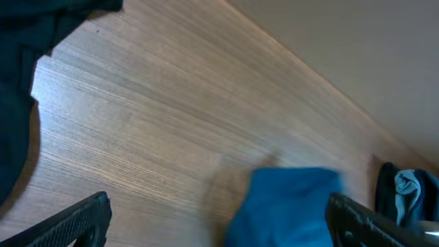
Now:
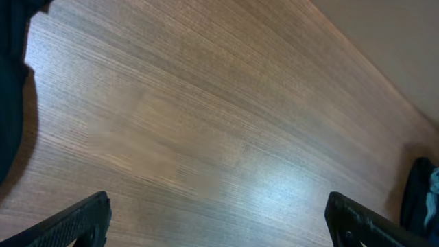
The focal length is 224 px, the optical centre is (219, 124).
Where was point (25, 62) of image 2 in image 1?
[31, 95]
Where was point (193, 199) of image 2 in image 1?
[177, 207]
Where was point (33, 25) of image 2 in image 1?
[39, 66]
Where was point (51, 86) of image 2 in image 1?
[52, 114]
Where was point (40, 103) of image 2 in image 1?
[42, 128]
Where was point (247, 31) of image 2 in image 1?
[217, 61]
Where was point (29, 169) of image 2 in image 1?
[31, 184]
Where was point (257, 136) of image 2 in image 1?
[232, 149]
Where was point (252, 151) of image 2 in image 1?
[228, 163]
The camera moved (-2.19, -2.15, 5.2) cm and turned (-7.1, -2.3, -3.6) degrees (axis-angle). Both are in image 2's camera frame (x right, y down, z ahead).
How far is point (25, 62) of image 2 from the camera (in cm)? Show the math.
Same point in image 1: (31, 95)
Lens distortion: small
Without the rotation = (31, 95) rotated by (7.1, 2.3, 3.6) degrees = (44, 56)
Shift in x = 44 - 25 = 19 px
Pixels from centre = 44 - 219 = -175 px
Depth = (focal length * move right - pixels from centre * move ahead) / shift = (224 * (-2.19) - (-175) * 5.2) / 19 = (-490.56 - (-910)) / 19 = 419.44 / 19 = 22.1 cm
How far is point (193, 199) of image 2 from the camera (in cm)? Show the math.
Same point in image 1: (177, 207)
Lens distortion: small
Without the rotation = (177, 207) rotated by (7.1, 2.3, 3.6) degrees = (184, 174)
Shift in y = 174 - 199 = -25 px
Pixels from centre = 174 - 124 = 50 px
Depth = (focal length * move down - pixels from centre * move ahead) / shift = (224 * (-2.15) - 50 * 5.2) / (-25) = (-481.6 - 260) / (-25) = -741.6 / (-25) = 29.7 cm
